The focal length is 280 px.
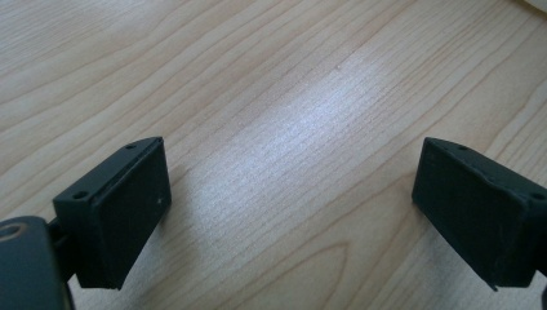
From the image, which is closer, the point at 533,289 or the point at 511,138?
the point at 533,289

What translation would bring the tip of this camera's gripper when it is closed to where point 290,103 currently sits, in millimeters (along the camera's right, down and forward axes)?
(-3, -28, 4)

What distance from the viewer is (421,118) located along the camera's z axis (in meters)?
0.115

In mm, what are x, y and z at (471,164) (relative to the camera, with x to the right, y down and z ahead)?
(52, 3, 72)

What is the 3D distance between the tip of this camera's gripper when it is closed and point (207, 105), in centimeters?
4.7

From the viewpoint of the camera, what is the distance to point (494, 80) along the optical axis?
0.122m

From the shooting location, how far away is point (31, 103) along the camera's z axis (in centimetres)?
11.5

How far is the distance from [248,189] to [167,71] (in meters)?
0.065

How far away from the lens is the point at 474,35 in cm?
13.2

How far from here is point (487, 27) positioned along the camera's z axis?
0.439 ft

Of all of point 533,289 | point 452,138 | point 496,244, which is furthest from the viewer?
point 452,138

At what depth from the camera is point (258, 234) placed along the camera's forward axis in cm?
9.7

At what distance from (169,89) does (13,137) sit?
63mm

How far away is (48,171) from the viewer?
10.4 cm

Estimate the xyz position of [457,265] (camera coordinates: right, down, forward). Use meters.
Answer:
(0.062, 0.037, 0.093)

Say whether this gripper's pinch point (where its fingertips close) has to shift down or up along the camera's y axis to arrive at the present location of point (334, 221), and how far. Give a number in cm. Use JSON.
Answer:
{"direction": "down", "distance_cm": 1.7}

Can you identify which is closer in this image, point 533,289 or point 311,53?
point 533,289

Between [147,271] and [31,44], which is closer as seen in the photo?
[147,271]

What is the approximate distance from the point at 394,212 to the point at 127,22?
14.5 centimetres

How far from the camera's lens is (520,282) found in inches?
2.49

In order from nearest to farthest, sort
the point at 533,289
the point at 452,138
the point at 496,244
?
the point at 496,244, the point at 533,289, the point at 452,138

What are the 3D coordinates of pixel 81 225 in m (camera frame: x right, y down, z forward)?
(-0.041, 0.015, 0.059)

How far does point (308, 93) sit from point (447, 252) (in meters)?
0.078

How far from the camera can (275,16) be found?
13.5 centimetres

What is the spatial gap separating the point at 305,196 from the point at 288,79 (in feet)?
0.171

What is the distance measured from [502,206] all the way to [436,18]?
111mm

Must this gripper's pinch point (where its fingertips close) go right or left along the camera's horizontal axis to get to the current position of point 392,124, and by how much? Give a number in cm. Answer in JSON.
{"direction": "right", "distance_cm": 3.8}
